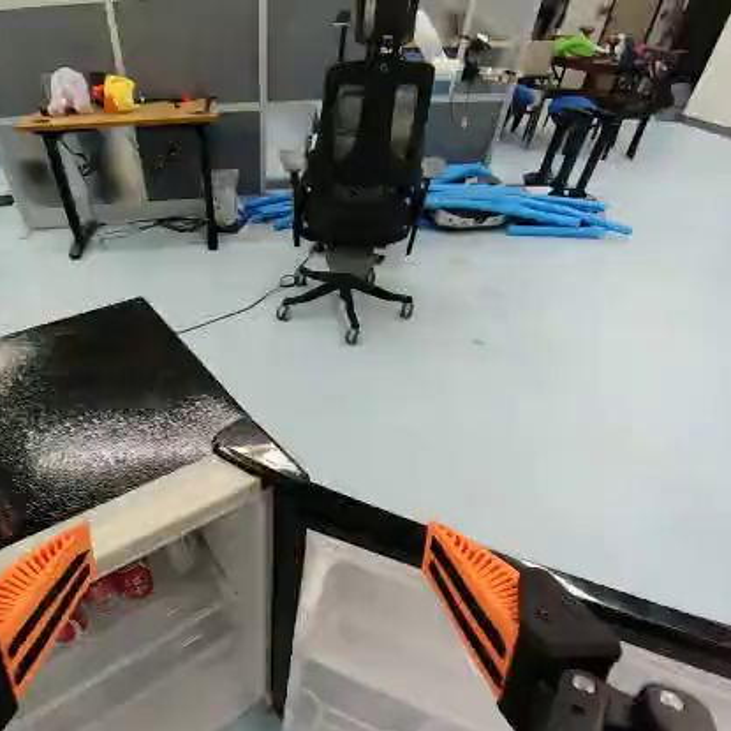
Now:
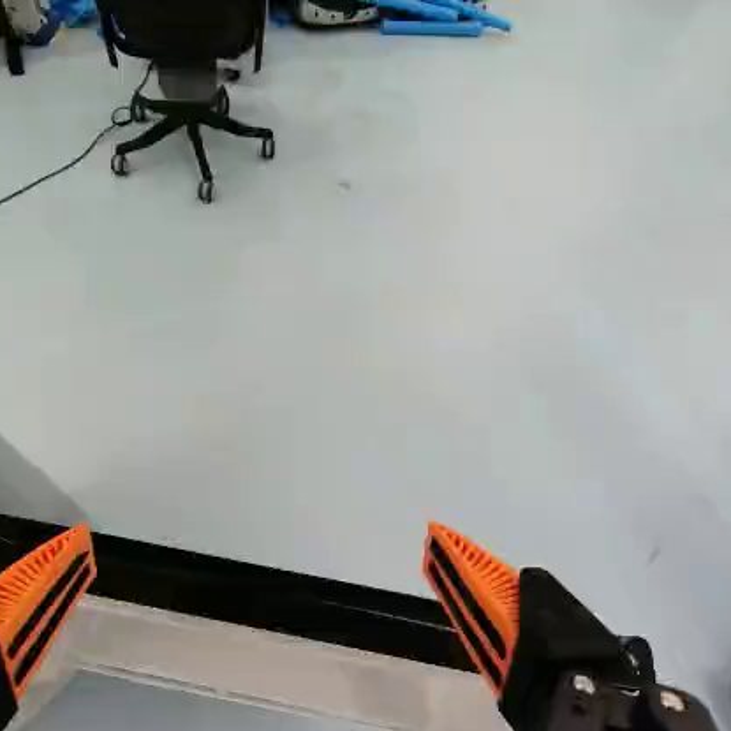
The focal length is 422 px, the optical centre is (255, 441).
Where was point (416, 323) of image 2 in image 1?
[557, 464]
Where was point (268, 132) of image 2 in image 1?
[408, 299]
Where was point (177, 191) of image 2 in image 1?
[328, 335]
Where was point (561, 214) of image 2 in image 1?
[704, 384]
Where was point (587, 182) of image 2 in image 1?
[728, 359]
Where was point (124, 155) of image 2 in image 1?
[288, 306]
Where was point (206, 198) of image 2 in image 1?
[352, 342]
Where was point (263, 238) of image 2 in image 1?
[401, 376]
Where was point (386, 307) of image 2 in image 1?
[524, 446]
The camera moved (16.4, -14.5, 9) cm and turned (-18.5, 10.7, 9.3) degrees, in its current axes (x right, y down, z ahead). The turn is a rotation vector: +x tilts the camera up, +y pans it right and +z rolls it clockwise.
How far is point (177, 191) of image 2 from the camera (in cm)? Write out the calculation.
In image 1: (328, 335)
Lens distortion: small
With the camera's turn undone = (328, 335) rotated by (18.5, -10.7, -9.3) degrees = (220, 168)
Shift in x = 220 - 177 = 43 px
Pixels from centre = 220 - 255 = -35 px
Depth = (focal length * move right - pixels from centre * move ahead) / shift = (422 * 16.4 - (-35) * 9) / 43 = (6920.8 - (-315)) / 43 = 7235.8 / 43 = 168.3 cm
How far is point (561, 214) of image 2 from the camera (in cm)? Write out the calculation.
In image 1: (704, 384)
Lens distortion: too large to triangulate
Estimated depth ≈ 166.8 cm
